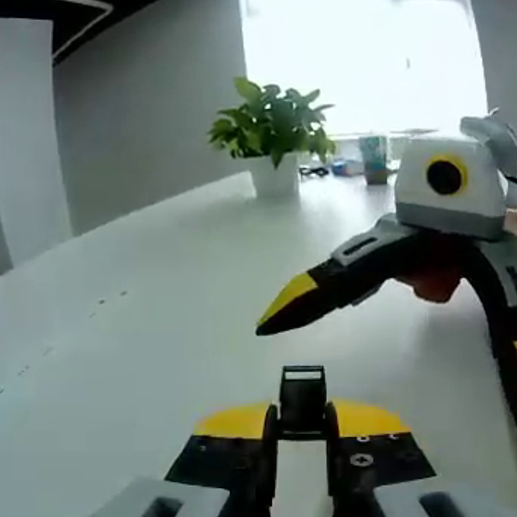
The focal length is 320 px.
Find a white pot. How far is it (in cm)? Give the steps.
Location: (272, 183)
Opposite edges: (253, 179), (298, 175)
Size in the image = sqrt((298 - 253)**2 + (179 - 175)**2) = 45 px
True size ~ 13.2 cm
Distance from the camera = focal length * true size / size in the image = 320 * 13.2 / 45 = 93.9 cm
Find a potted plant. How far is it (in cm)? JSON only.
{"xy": [275, 124], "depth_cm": 80.7}
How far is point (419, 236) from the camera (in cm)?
21.6
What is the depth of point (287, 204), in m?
0.802
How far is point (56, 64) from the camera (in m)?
2.449
